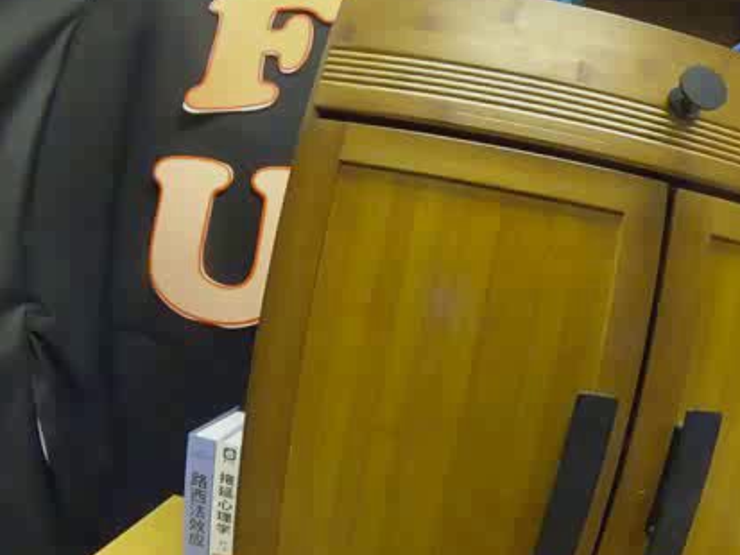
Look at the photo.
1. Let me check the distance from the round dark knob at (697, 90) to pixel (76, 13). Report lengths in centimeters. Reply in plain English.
The round dark knob at (697, 90) and pixel (76, 13) sit about 108.5 cm from each other.
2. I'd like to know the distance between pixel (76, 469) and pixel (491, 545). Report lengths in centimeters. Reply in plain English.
Between pixel (76, 469) and pixel (491, 545), the distance is 89.9 cm.
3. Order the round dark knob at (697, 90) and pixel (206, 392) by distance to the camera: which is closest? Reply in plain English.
Comparing the round dark knob at (697, 90) with pixel (206, 392), the nearer to the camera is the round dark knob at (697, 90).
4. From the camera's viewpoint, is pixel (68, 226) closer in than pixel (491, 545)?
Nope
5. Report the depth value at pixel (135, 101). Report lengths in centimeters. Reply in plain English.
Seen from the camera, pixel (135, 101) lies at a depth of 94.9 cm.
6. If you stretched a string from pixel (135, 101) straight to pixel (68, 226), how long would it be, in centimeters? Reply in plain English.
The 3D distance between pixel (135, 101) and pixel (68, 226) comes to 28.0 cm.
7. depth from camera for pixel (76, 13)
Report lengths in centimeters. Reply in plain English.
Pixel (76, 13) sits 90.8 cm from the camera.
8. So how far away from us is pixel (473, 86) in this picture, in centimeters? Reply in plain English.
Looking through the camera, pixel (473, 86) is about 38.4 cm away.
